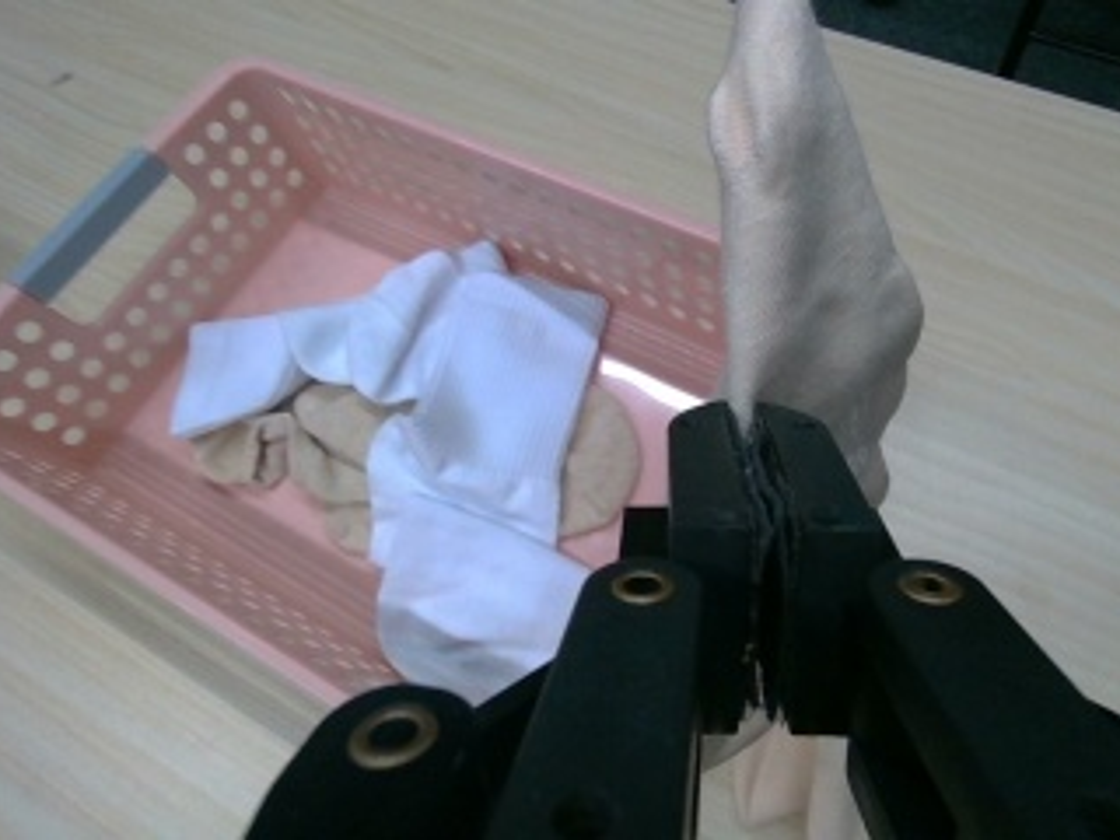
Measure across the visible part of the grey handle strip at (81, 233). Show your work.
Actual size ~ 7.9 cm
Endpoints: (26, 293), (155, 155)
Size in pixels = sqrt((155 - 26)**2 + (293 - 155)**2) = 189 px
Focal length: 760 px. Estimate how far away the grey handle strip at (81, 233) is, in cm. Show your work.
Distance = focal length * actual size / size in pixels = 760 * 7.9 / 189 = 31.8 cm
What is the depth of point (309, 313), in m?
0.34
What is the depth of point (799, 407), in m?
0.13
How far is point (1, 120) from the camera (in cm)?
46.7
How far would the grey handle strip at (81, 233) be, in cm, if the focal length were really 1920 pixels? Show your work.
Distance = focal length * actual size / size in pixels = 1920 * 7.9 / 189 = 80.3 cm
